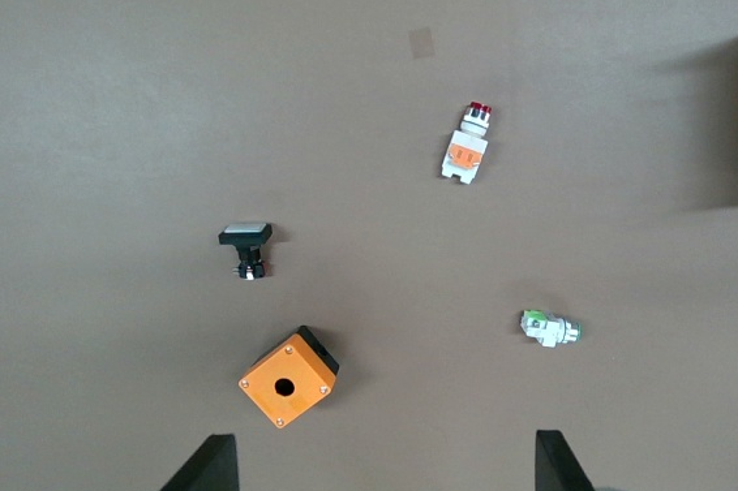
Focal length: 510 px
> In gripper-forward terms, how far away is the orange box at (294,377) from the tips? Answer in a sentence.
Moving straight along its axis, the tool tip reaches the level of the orange box after 37.4 cm.
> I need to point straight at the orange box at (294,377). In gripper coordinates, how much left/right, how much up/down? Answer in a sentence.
The in-plane displacement from the gripper axis to the orange box at (294,377) amounts to 12.8 cm to the left and 10.5 cm down.
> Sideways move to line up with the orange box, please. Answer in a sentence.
Seen from the wrist camera, the orange box is offset from the fingertips by 12.8 cm to the left.
